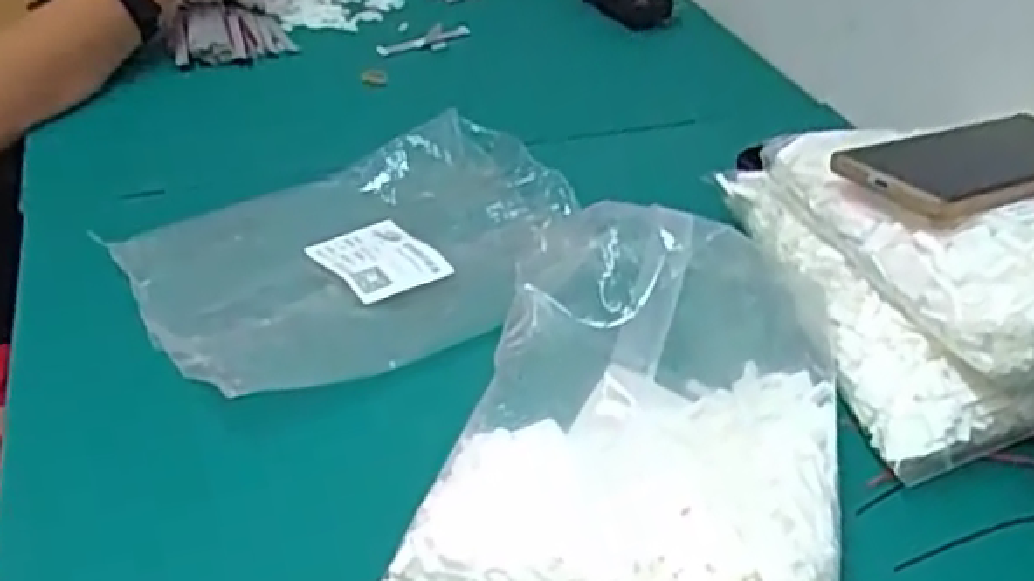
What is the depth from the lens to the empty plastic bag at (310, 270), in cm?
60.2
